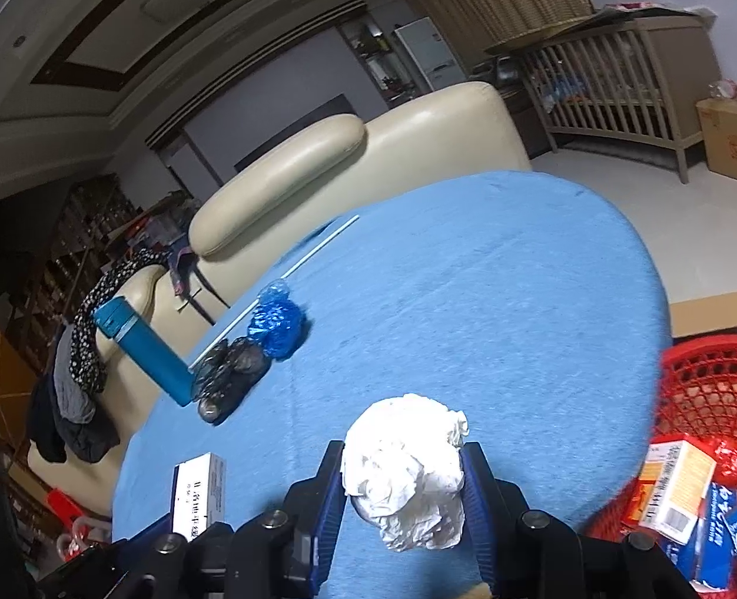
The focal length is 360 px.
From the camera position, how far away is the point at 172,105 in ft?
12.265

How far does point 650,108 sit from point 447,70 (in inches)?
127.17

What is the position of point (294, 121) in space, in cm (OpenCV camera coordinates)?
(-96.5, -227.8, 415.9)

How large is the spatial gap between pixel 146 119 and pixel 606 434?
5353 millimetres

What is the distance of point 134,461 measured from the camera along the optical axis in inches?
20.01

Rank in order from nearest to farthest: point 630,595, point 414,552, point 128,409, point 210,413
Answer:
point 630,595 → point 414,552 → point 210,413 → point 128,409

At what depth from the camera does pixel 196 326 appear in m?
0.944

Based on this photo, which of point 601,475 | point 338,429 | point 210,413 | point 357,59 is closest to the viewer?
point 601,475

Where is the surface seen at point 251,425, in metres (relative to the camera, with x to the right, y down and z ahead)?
(-0.133, 0.135, 0.371)

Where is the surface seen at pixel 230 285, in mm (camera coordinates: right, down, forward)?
(-367, -44, 919)

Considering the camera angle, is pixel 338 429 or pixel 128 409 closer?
pixel 338 429

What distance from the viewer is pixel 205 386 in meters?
0.399

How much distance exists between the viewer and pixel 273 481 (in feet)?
0.904

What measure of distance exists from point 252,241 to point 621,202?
1.582 m

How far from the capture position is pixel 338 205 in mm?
865

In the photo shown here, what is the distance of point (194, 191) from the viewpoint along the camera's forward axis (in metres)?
4.267

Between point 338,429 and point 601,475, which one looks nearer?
point 601,475

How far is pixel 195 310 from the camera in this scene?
927 mm

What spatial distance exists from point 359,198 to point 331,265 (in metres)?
0.294

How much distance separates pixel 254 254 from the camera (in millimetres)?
893

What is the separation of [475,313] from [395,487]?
247 millimetres

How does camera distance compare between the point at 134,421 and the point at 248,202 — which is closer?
the point at 248,202

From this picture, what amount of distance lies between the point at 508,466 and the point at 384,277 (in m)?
0.321
